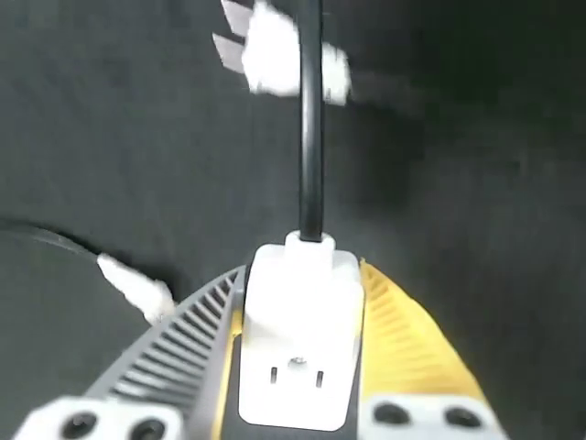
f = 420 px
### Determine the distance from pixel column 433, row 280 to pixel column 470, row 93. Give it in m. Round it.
Approx. 0.08 meters

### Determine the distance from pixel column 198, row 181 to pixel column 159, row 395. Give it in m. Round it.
Approx. 0.13 meters

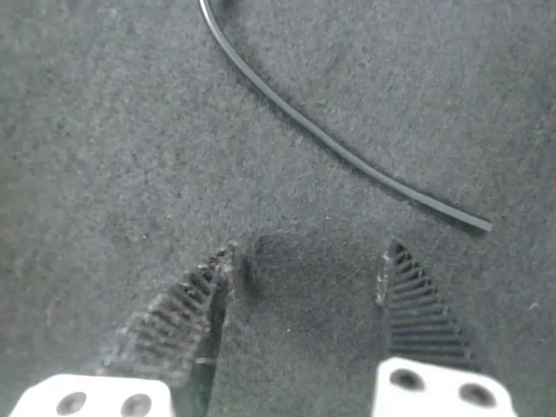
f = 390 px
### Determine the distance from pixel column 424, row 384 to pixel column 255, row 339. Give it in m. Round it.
Approx. 0.07 meters

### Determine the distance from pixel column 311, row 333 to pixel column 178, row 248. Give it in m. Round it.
Approx. 0.05 meters

